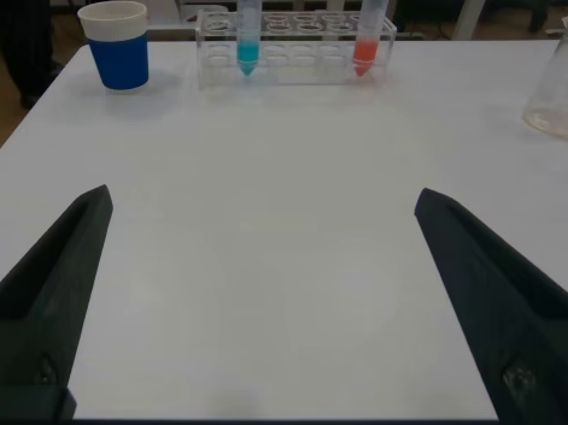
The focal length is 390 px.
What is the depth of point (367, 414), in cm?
21.1
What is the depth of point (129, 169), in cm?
37.1
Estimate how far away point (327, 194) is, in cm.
34.3
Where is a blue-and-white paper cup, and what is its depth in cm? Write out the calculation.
Pixel: (115, 64)
Opposite edges: (90, 46), (146, 45)
Size in pixels = √((146 - 90)² + (46 - 45)²) = 56 px
Actual size ≈ 6.2 cm
Depth = focal length · actual size / size in pixels = 390 · 6.2 / 56 = 43.2 cm
